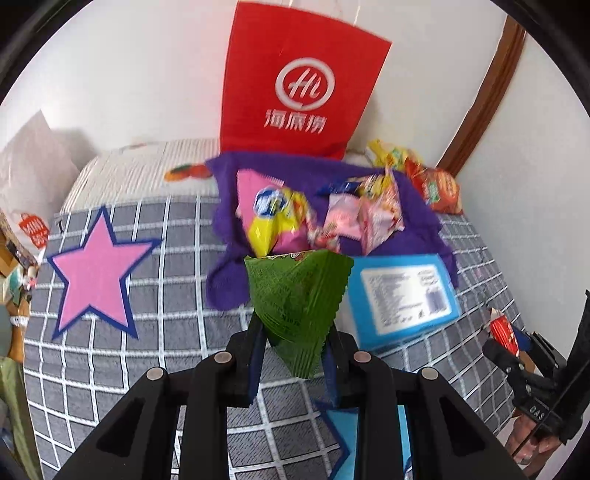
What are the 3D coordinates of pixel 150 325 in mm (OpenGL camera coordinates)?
(-137, -68, -184)

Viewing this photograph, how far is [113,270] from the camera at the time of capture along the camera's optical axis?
201mm

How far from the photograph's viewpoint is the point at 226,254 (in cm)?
19.6

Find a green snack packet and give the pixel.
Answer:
(299, 299)

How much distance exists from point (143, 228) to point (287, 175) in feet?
0.720

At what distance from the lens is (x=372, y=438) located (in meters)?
0.040

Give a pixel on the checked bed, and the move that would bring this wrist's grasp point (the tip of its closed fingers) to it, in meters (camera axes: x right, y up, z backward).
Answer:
[147, 332], offset (-0.138, -0.039, -0.049)

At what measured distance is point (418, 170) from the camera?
15.27 inches

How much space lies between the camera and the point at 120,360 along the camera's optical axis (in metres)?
0.154

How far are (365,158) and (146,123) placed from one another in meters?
0.482

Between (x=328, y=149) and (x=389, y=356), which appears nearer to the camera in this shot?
(x=389, y=356)

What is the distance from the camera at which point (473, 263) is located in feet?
1.180

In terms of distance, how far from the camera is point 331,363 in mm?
78

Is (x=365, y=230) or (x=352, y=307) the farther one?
(x=365, y=230)

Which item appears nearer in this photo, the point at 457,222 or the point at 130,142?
the point at 130,142

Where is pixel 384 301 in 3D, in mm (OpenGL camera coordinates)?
(87, -41, -192)

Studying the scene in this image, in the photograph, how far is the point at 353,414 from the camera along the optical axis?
178 millimetres

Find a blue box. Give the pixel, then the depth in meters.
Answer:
[402,295], 0.200 meters

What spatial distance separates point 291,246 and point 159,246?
154mm

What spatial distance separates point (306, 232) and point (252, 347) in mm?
170
